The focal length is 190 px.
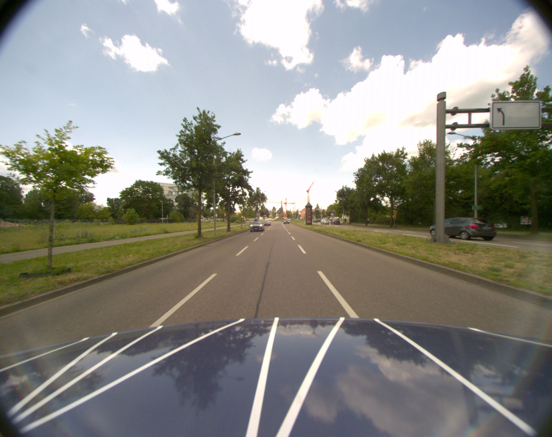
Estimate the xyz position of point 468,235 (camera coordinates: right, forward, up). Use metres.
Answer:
(13.07, 13.21, -1.01)

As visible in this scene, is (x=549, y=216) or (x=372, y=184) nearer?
(x=549, y=216)

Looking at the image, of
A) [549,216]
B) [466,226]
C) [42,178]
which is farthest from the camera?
[549,216]

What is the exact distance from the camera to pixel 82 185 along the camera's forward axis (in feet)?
18.3

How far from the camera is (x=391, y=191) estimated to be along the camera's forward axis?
34026mm

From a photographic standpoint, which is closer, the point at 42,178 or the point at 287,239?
the point at 42,178

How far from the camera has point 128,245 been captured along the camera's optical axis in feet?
41.0

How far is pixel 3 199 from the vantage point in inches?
2215

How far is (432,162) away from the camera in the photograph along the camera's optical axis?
23.6 meters

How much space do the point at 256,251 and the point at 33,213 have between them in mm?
89976

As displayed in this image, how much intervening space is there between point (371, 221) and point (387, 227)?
14.2m

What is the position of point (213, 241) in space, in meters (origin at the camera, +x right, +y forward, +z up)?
(-4.84, 14.85, -1.61)

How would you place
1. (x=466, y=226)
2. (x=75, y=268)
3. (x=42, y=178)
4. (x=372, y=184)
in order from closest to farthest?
1. (x=42, y=178)
2. (x=75, y=268)
3. (x=466, y=226)
4. (x=372, y=184)

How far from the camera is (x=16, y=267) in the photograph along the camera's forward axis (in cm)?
709

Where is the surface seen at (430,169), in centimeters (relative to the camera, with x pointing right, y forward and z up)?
(1792, 2257, 589)

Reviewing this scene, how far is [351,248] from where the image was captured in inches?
415

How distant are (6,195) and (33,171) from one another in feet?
287

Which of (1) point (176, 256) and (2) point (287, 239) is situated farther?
(2) point (287, 239)

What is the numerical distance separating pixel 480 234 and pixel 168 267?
17.8 m

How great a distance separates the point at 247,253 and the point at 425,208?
38772 mm

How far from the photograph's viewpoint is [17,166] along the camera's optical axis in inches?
198

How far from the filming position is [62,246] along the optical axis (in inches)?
457

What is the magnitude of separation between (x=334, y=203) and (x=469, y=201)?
39.0 m
